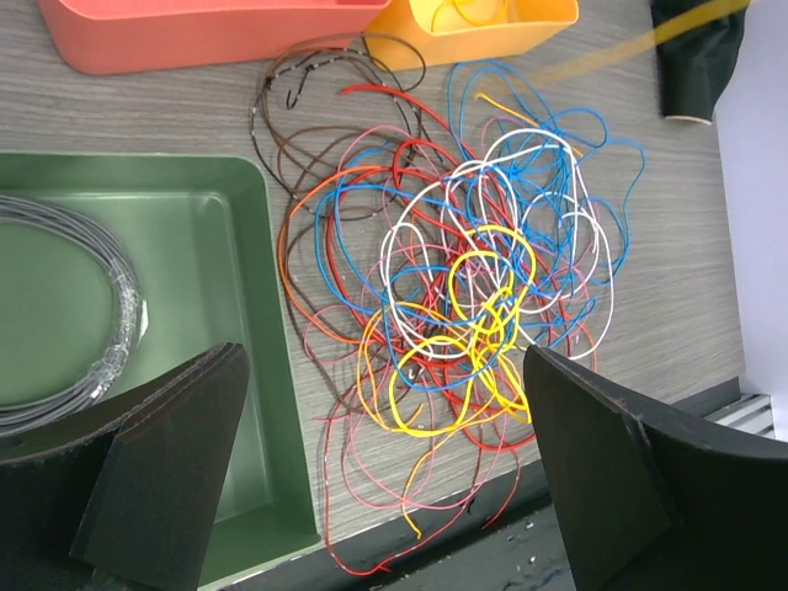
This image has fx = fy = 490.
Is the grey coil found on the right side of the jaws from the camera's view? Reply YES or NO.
NO
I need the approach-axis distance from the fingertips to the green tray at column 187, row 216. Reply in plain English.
5.2 in forward.
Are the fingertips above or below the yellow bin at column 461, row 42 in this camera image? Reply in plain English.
The fingertips appear below the yellow bin at column 461, row 42 in the camera image.
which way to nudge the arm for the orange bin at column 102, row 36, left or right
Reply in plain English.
Hmm, left.
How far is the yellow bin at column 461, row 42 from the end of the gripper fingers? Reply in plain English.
11.2 in from the fingertips.
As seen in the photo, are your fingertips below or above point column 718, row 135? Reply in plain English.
In the photo, the fingertips are below point column 718, row 135.
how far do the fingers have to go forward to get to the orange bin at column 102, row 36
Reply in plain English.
6.0 in ahead.
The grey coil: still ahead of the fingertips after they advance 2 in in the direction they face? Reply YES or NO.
YES
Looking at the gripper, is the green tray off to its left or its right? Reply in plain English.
Left, I think.
